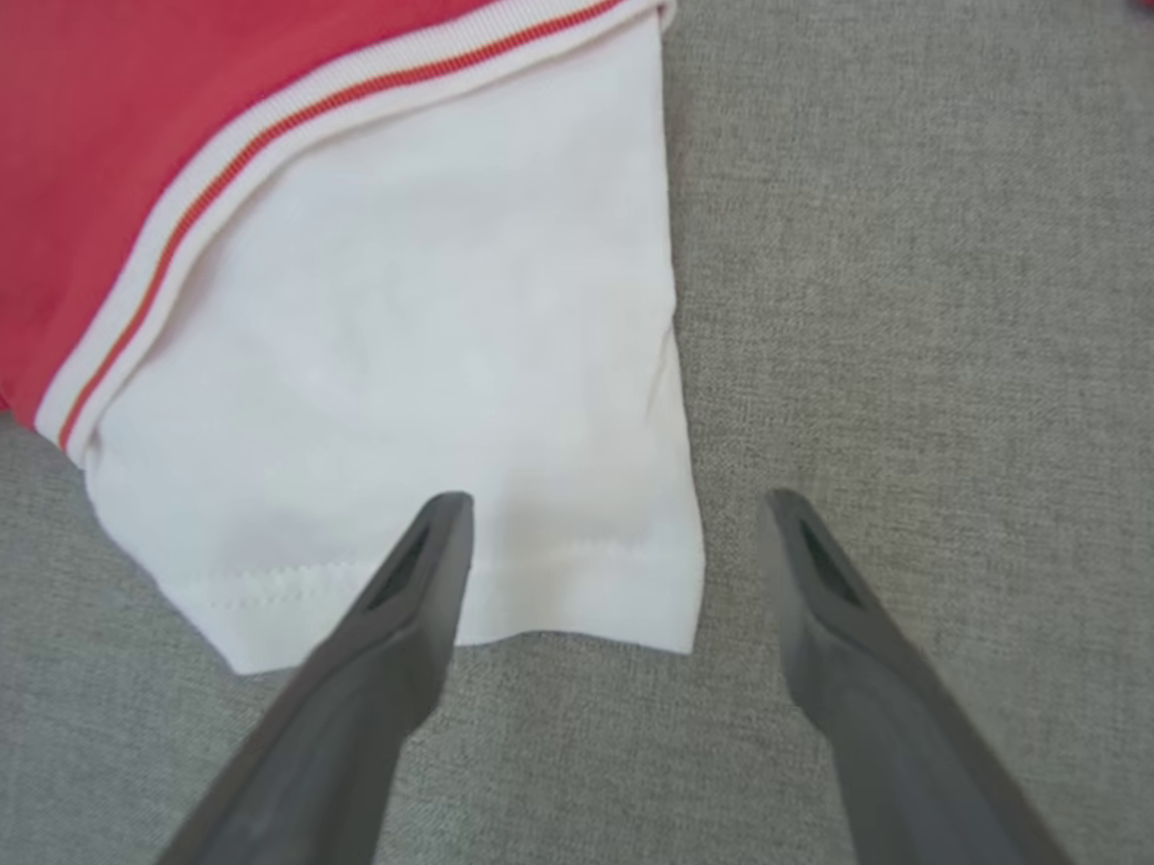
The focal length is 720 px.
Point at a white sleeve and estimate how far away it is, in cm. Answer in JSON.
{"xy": [405, 351], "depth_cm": 13.5}
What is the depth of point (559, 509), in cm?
13.2
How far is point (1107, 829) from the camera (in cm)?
11.1
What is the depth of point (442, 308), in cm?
13.5
